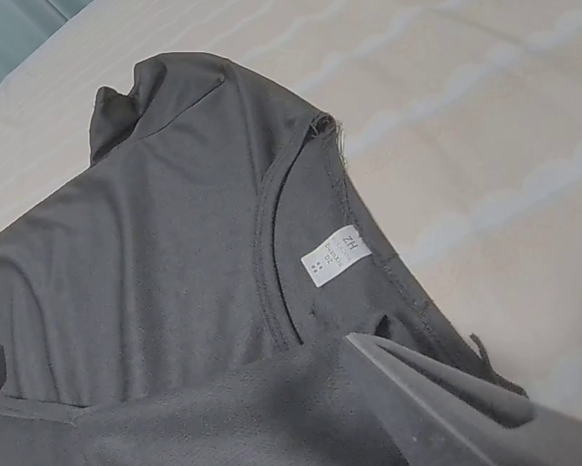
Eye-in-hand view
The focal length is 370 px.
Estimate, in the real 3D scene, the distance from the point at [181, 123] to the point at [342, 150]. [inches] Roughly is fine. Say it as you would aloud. six inches
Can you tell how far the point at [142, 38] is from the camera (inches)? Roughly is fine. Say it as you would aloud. twenty inches
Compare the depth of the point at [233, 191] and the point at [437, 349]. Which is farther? the point at [233, 191]
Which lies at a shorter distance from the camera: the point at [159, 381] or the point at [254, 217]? the point at [159, 381]
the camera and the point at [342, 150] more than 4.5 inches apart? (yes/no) yes
